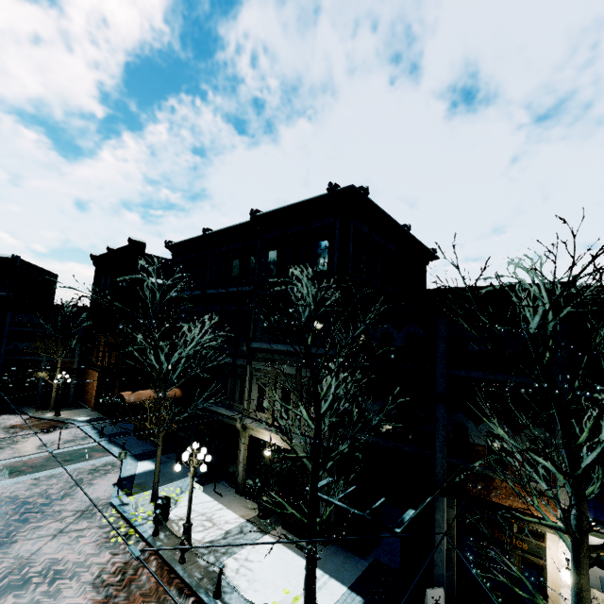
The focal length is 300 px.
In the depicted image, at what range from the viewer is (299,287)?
31.2 feet

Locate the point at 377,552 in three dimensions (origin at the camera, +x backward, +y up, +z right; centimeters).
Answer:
(-1139, -945, 287)

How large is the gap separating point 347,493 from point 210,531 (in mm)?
6494

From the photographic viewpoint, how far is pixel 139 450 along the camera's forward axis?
19469mm

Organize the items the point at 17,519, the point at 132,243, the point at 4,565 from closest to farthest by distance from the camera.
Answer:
the point at 4,565, the point at 17,519, the point at 132,243

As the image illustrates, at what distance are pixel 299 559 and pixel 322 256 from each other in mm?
11689

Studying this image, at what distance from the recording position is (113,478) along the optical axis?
52.3 ft

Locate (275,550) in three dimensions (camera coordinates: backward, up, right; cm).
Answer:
(-1116, -919, -99)

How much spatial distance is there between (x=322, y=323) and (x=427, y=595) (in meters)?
9.24

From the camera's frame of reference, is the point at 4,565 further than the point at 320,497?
Yes

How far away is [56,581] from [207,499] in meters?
5.85

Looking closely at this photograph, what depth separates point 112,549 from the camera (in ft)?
35.8

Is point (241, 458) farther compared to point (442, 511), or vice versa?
point (241, 458)

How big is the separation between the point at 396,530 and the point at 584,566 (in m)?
3.60

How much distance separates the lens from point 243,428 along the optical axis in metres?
15.0

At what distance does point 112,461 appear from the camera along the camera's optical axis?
18047mm

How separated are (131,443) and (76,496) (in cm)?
670

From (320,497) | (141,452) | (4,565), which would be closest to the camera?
(320,497)

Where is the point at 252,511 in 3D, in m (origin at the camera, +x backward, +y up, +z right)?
(-13.59, -9.40, -2.23)

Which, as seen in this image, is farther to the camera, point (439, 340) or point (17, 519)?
point (17, 519)

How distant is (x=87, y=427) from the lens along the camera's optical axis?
23.1 m

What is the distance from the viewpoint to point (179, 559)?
1030cm

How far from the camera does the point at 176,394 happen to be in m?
18.2
